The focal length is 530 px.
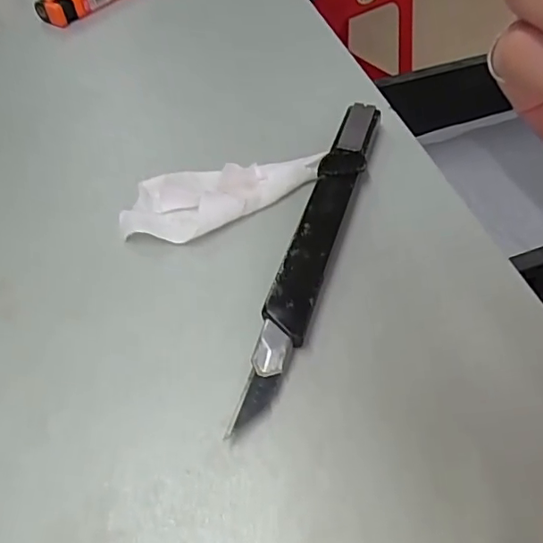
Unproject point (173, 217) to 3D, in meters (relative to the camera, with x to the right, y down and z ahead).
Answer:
(-0.038, -0.021, 0.206)

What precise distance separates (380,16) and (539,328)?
1.084m

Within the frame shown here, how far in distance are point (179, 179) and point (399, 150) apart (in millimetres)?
95

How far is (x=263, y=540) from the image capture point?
131mm

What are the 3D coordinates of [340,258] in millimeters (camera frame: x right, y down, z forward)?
(24, -4, 179)

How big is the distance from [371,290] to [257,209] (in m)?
0.060

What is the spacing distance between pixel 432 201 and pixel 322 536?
13.1 centimetres

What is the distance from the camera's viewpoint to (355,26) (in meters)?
1.077

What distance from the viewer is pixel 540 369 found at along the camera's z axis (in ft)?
0.489

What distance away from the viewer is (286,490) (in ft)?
0.454

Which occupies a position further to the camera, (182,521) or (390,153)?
(390,153)

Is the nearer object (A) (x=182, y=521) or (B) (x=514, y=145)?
(A) (x=182, y=521)

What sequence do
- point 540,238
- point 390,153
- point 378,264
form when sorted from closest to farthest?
point 378,264 → point 390,153 → point 540,238

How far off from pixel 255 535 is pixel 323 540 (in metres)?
0.017

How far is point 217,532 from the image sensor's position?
13.3 cm

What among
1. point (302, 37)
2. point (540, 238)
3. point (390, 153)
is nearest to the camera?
point (390, 153)

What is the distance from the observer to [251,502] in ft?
0.451

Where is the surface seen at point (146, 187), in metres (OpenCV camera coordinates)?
(-0.050, -0.034, 0.216)

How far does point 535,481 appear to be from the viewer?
129 mm

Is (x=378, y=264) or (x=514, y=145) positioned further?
(x=514, y=145)

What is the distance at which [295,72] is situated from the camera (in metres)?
0.349

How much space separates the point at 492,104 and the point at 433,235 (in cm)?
79.6

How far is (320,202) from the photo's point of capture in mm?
193
